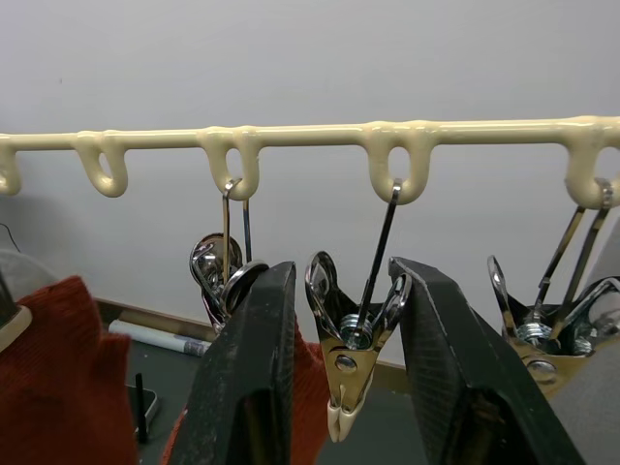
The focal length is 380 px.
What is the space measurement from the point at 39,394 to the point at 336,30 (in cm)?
67.9

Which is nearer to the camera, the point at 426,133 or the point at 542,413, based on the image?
the point at 542,413

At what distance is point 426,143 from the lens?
97 millimetres

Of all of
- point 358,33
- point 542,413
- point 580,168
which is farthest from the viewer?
point 358,33

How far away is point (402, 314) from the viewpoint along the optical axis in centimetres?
9.3

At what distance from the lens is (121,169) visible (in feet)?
0.40

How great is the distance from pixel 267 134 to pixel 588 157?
0.08 meters

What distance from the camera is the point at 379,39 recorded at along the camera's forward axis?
65.1cm

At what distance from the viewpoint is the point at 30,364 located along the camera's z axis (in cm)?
14.4

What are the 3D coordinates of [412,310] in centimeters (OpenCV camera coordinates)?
(2.4, 1.8, 8.8)

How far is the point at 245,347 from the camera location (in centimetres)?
6.5

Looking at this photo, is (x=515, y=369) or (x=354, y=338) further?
(x=354, y=338)

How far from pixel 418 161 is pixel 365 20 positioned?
2.115 feet

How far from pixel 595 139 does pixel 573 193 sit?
0.58 inches

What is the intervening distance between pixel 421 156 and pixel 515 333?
0.179 ft

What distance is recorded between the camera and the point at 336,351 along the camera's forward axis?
103 millimetres

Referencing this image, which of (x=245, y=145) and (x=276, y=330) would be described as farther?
(x=245, y=145)

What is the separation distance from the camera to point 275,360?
6.3 cm

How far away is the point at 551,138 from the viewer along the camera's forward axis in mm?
92

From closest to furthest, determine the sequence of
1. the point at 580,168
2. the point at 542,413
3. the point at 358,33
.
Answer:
the point at 542,413, the point at 580,168, the point at 358,33

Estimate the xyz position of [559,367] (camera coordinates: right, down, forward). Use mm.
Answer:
(66, 36, 98)

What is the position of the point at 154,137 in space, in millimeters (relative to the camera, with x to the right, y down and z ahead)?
(-49, -29, 118)
